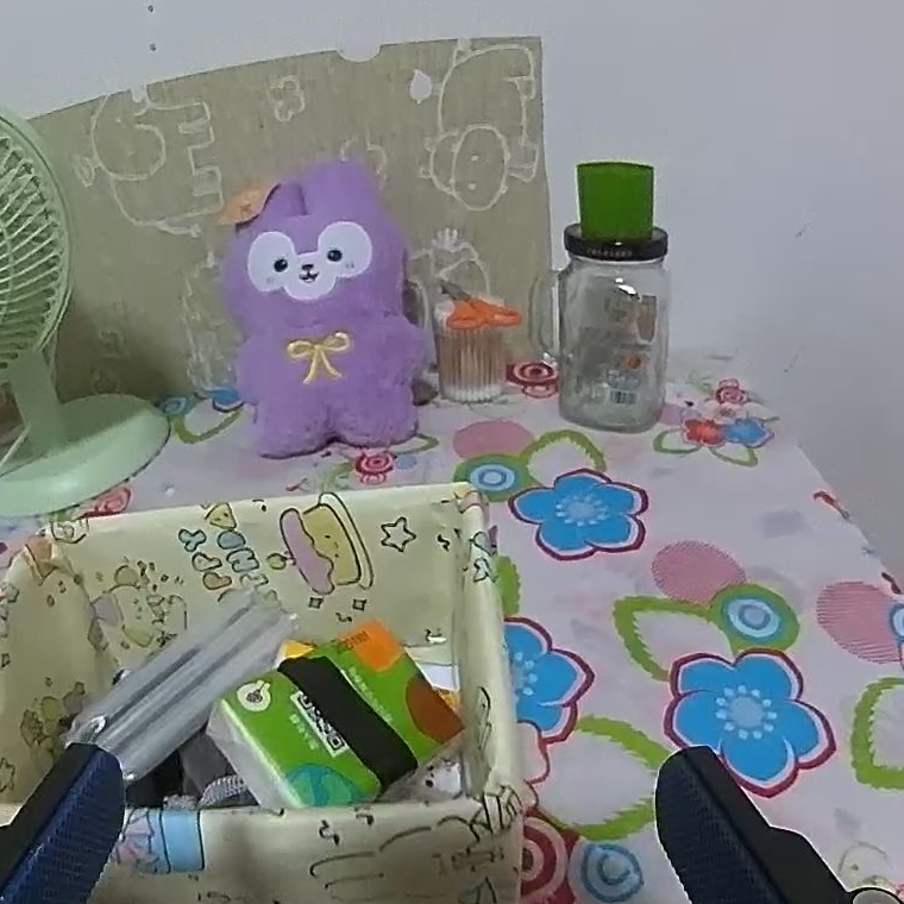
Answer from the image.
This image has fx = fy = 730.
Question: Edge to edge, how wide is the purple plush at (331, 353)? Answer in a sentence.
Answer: To grasp the purple plush at (331, 353), the gripper must open about 12.0 centimeters.

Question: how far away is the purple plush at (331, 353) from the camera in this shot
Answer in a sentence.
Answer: Along the camera's viewing axis, the purple plush at (331, 353) is 48.9 centimeters out.

